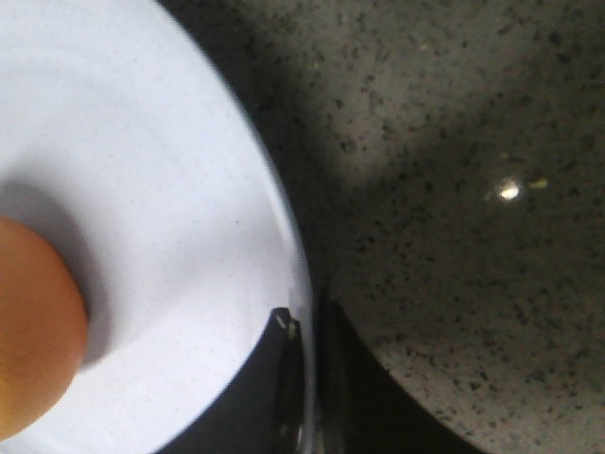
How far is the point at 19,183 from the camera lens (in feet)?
0.534

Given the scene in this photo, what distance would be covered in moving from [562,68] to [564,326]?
6.1 centimetres

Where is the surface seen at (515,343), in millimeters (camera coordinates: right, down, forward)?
(55, 32, 119)

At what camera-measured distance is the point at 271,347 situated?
92 mm

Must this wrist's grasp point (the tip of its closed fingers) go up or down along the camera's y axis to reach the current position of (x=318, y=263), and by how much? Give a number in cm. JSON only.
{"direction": "up", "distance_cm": 1.8}

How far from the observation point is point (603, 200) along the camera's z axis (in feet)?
0.350

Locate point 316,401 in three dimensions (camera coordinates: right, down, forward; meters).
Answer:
(0.004, 0.039, 0.099)

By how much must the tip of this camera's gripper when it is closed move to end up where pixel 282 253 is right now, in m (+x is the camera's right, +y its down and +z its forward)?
(-0.008, -0.022, 0.010)

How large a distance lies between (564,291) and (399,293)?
0.040m

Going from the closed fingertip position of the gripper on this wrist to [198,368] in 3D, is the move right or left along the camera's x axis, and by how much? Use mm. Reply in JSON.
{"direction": "left", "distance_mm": 35}

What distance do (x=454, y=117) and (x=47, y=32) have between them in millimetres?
121

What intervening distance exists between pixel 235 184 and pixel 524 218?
0.075m

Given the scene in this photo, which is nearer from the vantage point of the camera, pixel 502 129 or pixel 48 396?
pixel 502 129

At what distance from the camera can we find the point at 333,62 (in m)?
0.124

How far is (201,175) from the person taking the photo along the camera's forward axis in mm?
134

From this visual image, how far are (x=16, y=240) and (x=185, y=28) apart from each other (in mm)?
83

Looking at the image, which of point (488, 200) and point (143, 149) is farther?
point (143, 149)

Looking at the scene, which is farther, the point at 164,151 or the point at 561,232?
the point at 164,151

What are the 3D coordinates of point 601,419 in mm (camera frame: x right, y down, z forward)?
(74, 50, 115)

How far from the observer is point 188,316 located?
14.6 cm

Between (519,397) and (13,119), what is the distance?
175 millimetres

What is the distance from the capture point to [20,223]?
0.161 m

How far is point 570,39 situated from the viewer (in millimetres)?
104

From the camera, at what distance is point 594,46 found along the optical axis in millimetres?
102

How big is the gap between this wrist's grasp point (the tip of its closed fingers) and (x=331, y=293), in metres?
0.022
